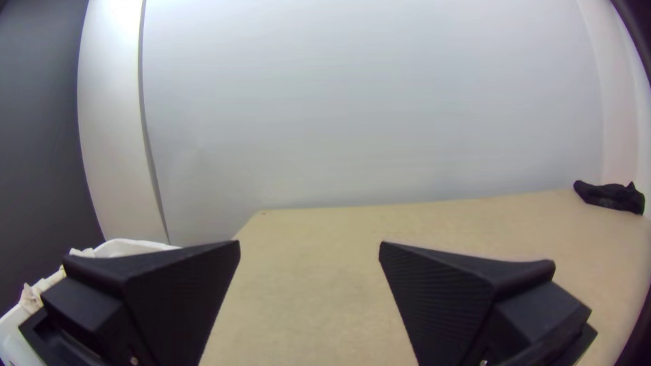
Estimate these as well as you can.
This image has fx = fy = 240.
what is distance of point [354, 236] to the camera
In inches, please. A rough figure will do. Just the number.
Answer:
14
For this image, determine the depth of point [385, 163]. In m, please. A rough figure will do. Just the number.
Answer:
0.58
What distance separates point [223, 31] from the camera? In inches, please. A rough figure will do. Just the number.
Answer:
19
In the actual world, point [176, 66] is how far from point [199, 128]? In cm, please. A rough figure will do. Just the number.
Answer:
20
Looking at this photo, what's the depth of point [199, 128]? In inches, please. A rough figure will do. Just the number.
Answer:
22
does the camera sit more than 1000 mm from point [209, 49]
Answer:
no
